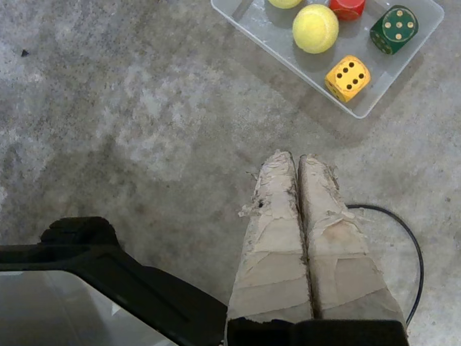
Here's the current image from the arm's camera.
Looking at the yellow die near x=347, y=78, how wide is it, in cm? 5.7 cm
Compute the depth of the green die near x=394, y=29 in camera coordinates. (in cm) 44.7 cm
